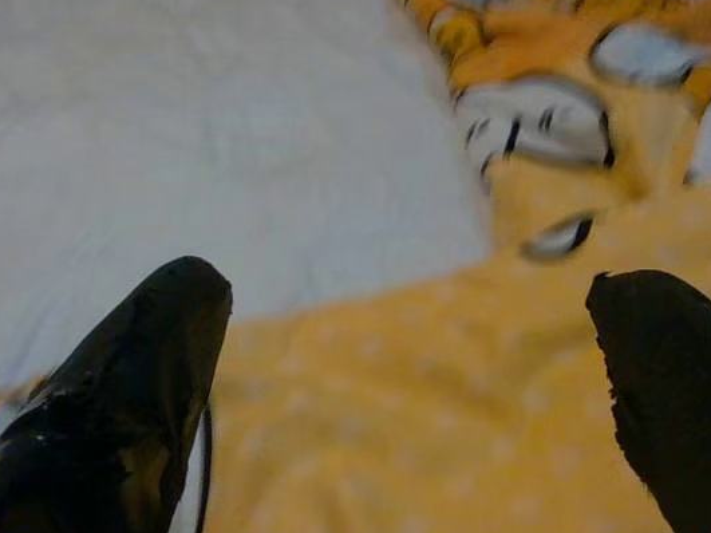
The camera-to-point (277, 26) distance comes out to twenty-four inches.
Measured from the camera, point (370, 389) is nine inches away.
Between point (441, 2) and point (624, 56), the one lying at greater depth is point (441, 2).
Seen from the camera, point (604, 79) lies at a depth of fourteen inches.
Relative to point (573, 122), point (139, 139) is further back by four inches.
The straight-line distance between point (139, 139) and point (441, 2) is thirteen inches.
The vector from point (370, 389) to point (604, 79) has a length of eleven inches.
